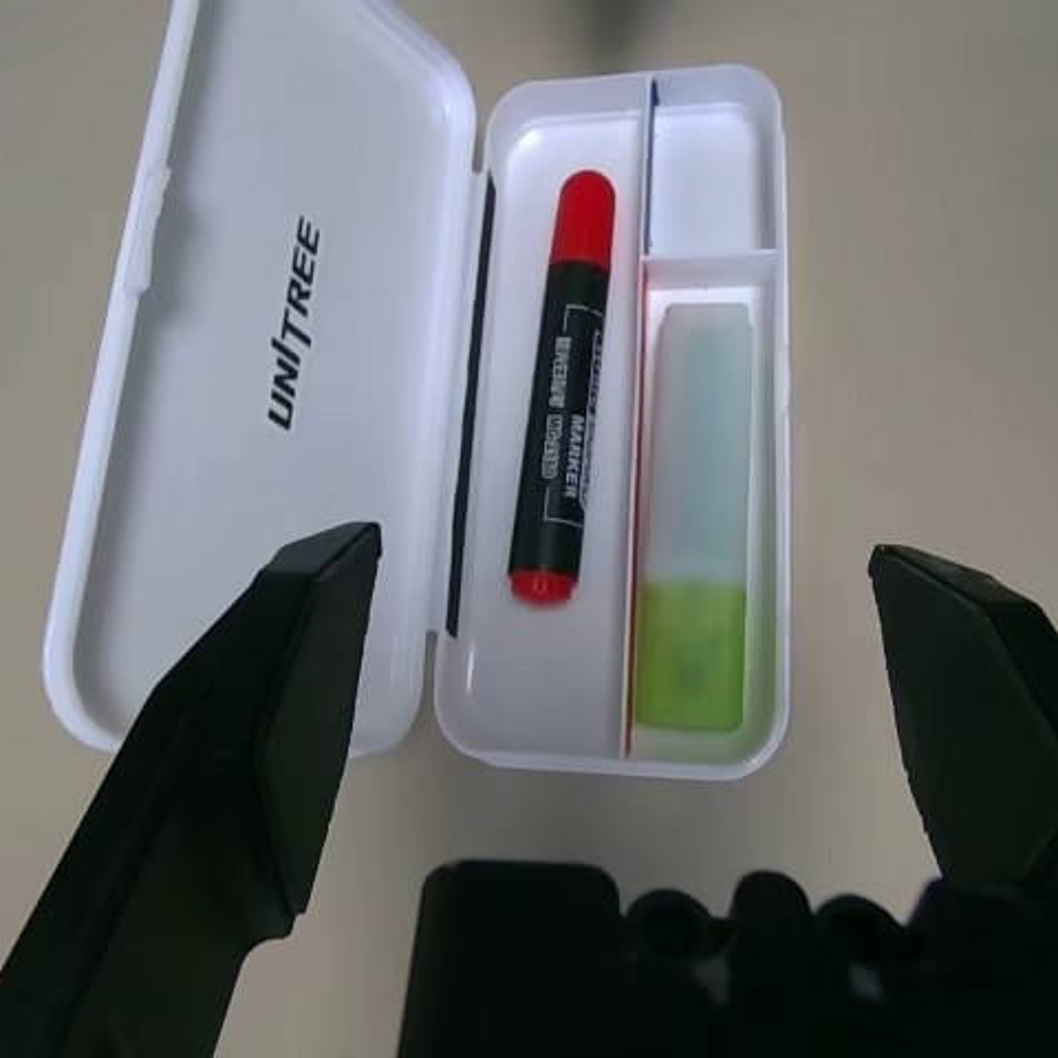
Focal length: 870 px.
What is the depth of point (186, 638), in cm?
17.7
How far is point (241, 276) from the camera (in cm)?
19.8
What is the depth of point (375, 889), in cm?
22.0
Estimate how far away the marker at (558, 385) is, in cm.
24.2
